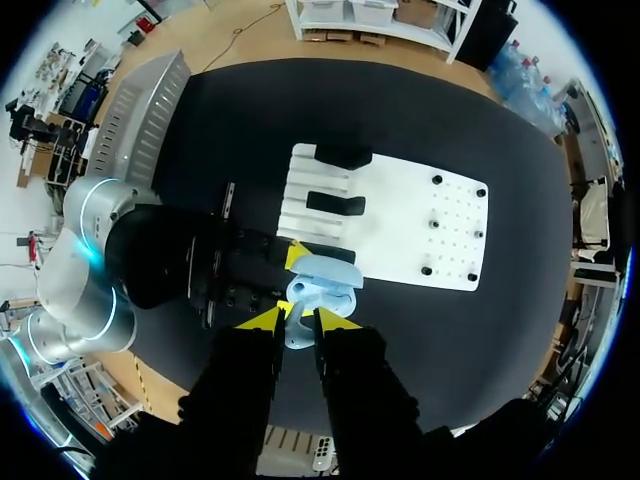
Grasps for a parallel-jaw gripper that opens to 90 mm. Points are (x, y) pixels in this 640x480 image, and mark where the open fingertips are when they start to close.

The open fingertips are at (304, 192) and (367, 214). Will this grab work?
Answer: Yes

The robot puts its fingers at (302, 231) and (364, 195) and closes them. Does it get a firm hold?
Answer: No

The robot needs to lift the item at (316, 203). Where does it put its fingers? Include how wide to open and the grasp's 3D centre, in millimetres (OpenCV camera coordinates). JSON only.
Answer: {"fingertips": [[332, 223], [338, 189]], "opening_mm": 42, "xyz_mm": [34, -32, 250]}

